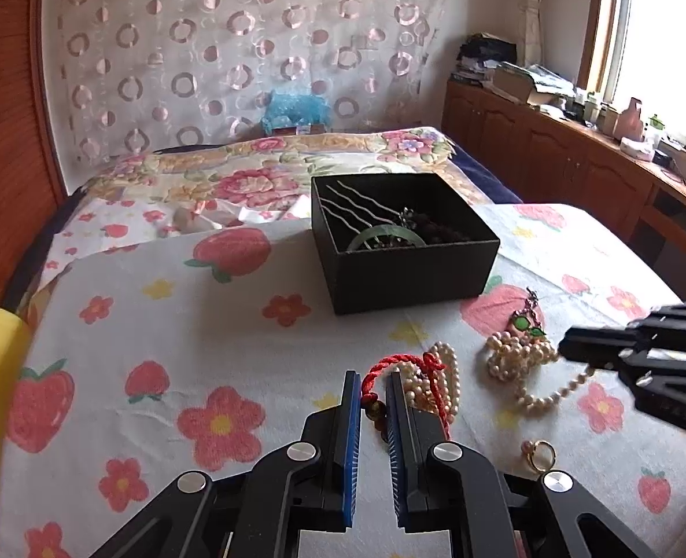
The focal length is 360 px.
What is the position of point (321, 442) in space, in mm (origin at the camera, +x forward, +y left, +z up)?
(85, 6, -42)

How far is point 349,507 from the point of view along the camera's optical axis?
67 mm

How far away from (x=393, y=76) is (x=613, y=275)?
2.004 metres

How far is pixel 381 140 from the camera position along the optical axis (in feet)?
4.531

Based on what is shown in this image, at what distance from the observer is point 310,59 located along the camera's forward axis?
70.25 inches

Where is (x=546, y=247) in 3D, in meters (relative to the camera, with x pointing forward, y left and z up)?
(0.354, -0.229, 0.038)

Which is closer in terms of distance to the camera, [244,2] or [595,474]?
[595,474]

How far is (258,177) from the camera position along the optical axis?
1126mm

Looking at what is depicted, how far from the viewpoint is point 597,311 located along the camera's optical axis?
275 mm

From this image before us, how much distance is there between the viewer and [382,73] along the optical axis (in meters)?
1.885

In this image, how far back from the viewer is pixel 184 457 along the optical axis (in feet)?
0.568

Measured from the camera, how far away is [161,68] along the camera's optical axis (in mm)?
1528

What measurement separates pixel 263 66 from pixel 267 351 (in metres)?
1.996

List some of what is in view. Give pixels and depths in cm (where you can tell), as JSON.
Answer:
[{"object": "black open box", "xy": [404, 242]}, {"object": "red cord bracelet", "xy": [404, 364]}, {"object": "gold ring", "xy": [542, 455]}, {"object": "wooden cabinet", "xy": [577, 155], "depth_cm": 123.2}, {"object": "strand", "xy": [525, 364]}, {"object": "green-stone pendant chain", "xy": [528, 318]}]

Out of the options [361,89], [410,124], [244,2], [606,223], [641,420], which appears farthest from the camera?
[410,124]

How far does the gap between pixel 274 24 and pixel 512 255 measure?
1.949m

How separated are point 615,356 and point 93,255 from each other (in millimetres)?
470

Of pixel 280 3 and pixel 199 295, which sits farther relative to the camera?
pixel 280 3
